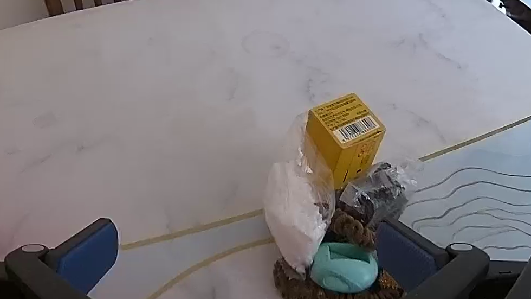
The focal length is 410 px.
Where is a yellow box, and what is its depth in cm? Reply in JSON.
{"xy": [343, 129], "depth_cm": 20.6}
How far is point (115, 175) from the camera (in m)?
0.27
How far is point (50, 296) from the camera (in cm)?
7.3
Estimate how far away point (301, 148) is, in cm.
22.3
